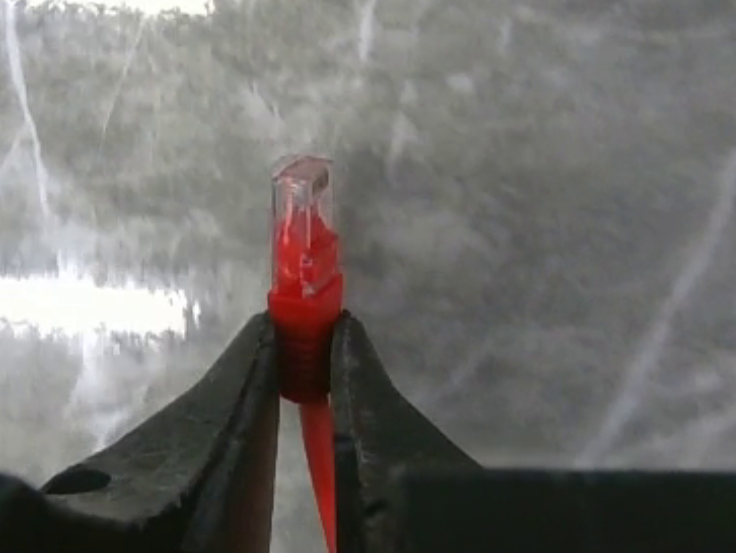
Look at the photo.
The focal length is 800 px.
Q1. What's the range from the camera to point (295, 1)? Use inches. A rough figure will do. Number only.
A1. 6

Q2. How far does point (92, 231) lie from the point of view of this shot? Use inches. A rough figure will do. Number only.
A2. 6

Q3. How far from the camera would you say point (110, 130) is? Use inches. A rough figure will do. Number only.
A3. 6

